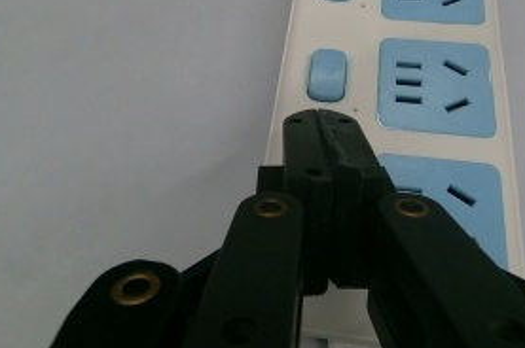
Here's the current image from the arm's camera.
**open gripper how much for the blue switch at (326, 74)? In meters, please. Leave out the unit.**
0.011

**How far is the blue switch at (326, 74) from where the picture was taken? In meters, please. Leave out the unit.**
0.128

